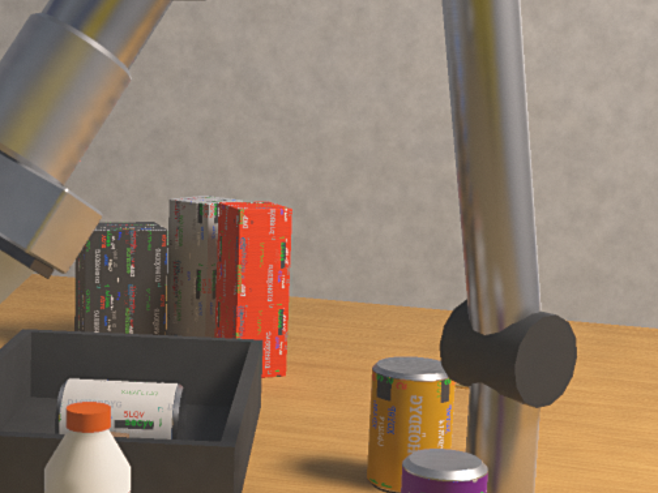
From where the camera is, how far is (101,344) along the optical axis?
137.2cm

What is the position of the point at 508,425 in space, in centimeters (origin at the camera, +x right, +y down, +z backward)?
(13.3, 13.4, -96.6)

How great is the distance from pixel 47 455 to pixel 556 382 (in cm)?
39.8

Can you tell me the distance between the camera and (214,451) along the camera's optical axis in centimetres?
100.7

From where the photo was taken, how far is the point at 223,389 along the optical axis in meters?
1.378

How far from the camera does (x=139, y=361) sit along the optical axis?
1.375m

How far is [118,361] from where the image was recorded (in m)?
1.375

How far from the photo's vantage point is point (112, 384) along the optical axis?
1.169m

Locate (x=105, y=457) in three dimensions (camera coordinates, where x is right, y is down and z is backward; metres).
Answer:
(-0.149, 0.140, -0.855)

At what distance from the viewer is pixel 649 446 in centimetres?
131.7

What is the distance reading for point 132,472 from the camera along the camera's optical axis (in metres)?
1.010

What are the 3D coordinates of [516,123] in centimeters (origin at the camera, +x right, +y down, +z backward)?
(13.2, -8.7, -91.4)

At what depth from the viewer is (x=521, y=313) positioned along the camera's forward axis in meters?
0.950
